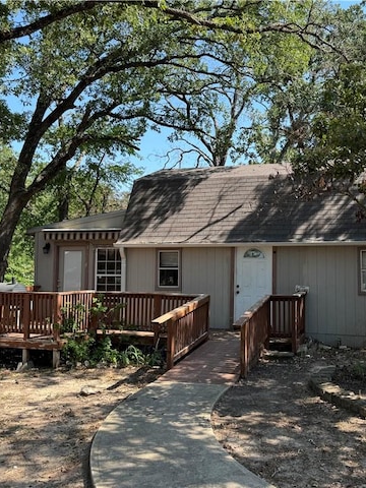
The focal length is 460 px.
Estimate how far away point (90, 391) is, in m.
7.031
